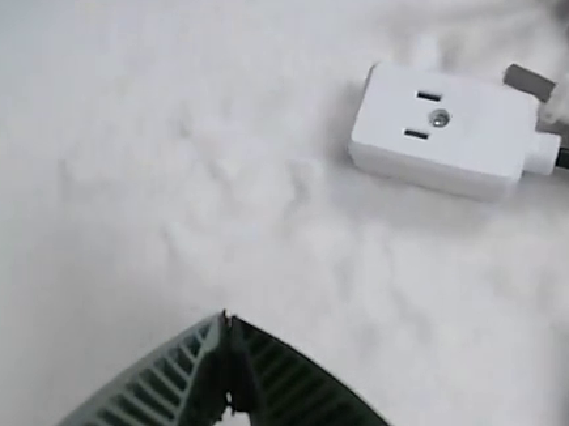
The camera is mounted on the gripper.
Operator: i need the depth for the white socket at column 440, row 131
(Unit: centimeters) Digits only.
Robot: 17
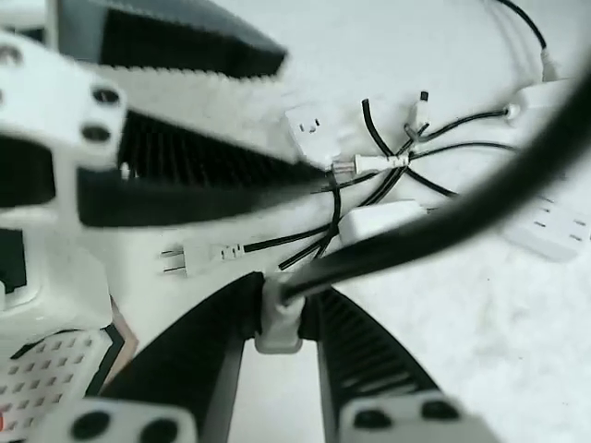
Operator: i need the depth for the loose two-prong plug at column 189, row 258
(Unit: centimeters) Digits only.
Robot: 27
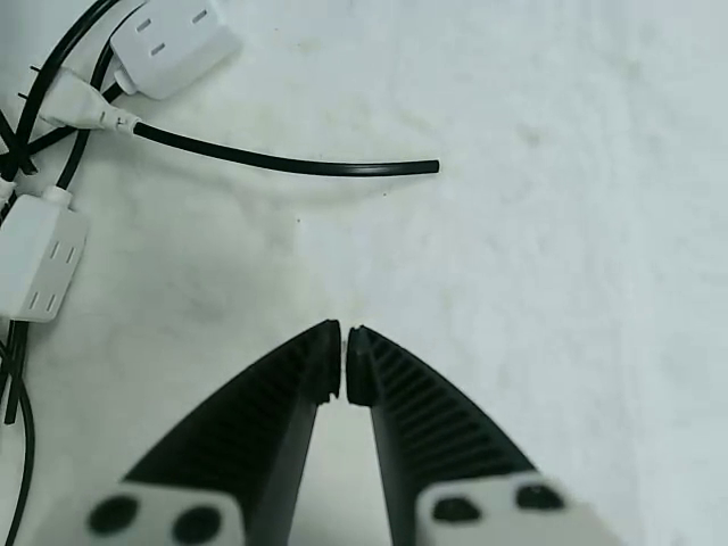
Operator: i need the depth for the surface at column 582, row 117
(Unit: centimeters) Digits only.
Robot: 21
